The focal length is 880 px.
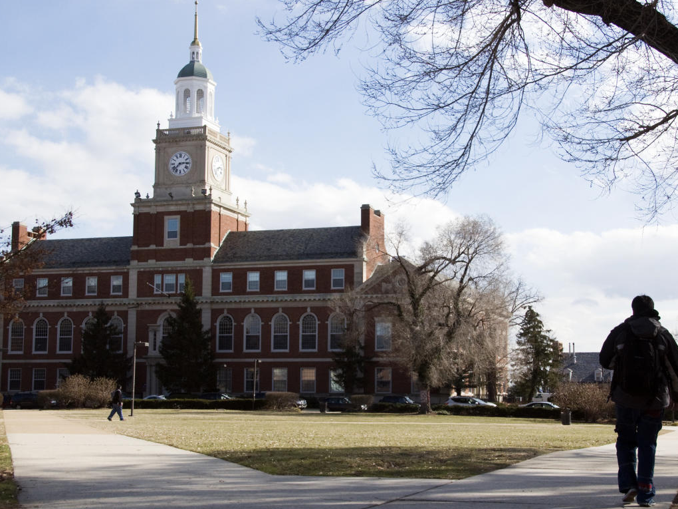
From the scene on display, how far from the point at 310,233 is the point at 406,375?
607 inches

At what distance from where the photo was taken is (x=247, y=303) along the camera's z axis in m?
72.3

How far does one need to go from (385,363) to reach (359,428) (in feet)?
123

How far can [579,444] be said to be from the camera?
19.2 meters

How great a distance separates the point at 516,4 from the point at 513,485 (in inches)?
232

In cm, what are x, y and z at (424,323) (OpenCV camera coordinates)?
(509, 412, 5261)

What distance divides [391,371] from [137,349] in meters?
21.2

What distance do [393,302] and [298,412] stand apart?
9.24 meters

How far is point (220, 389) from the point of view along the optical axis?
70.6 m

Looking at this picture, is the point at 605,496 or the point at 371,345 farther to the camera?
the point at 371,345

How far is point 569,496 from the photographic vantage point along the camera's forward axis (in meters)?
9.57

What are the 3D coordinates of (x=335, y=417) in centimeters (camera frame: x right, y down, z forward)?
(-18, 820, 4447)

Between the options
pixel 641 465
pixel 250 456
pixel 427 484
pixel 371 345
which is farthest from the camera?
pixel 371 345

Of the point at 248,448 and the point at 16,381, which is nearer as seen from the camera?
the point at 248,448

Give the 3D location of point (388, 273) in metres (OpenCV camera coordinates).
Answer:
(3.51, 1.37, 62.69)

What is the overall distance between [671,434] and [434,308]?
26.4 metres

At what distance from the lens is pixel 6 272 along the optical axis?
1236cm

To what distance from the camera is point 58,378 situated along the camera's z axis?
75673mm

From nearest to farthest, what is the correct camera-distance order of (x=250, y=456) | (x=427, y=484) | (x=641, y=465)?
1. (x=641, y=465)
2. (x=427, y=484)
3. (x=250, y=456)

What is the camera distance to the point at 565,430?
3082 cm

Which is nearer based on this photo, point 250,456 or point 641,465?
point 641,465

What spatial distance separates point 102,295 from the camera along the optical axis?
76175 millimetres

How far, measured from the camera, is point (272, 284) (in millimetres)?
72214
